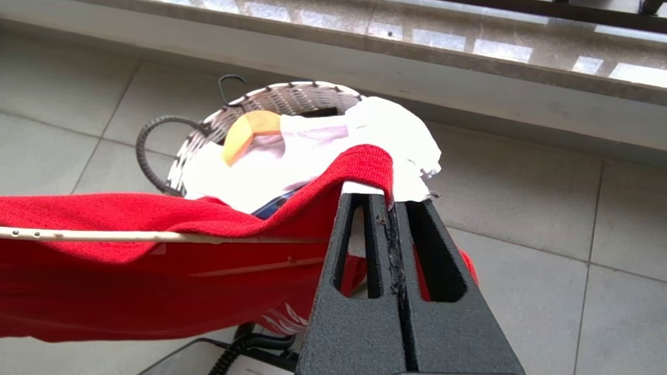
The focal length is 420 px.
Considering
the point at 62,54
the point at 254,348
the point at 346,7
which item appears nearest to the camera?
the point at 254,348

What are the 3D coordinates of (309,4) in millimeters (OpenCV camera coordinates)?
(-46, -358, 835)

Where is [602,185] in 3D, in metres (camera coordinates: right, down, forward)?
(0.577, -0.005, 0.892)

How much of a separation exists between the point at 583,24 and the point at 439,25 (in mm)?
247

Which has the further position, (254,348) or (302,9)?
(302,9)

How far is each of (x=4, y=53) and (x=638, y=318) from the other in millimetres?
1799

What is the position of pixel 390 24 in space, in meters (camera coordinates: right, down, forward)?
(0.107, -0.303, 0.788)

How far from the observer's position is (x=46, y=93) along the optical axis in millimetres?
1242

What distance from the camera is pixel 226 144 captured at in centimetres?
68.9

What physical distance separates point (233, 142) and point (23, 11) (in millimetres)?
930

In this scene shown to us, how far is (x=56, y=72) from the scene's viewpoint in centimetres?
126.5

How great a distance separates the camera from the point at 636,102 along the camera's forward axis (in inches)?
28.54

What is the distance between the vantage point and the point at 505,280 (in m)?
0.86

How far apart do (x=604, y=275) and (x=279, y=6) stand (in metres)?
0.84

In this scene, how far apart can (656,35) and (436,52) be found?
0.36 m

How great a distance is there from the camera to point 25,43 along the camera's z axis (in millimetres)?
1326

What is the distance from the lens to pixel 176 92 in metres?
1.17

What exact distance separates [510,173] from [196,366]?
0.73 m

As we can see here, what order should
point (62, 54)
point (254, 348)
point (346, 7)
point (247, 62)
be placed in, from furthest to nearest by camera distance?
point (62, 54) → point (247, 62) → point (346, 7) → point (254, 348)

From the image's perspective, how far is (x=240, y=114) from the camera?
0.73m

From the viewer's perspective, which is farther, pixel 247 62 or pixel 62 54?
pixel 62 54

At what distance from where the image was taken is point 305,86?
697mm

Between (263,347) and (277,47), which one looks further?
(277,47)
